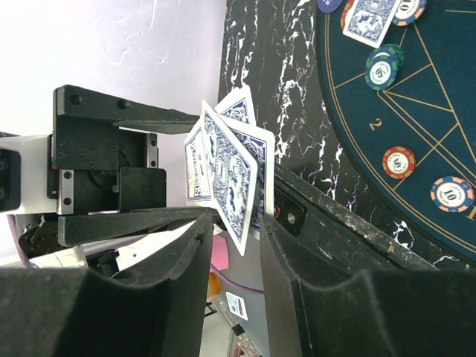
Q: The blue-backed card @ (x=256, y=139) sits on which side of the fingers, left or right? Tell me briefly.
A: right
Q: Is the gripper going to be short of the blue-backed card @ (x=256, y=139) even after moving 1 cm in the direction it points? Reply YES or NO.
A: YES
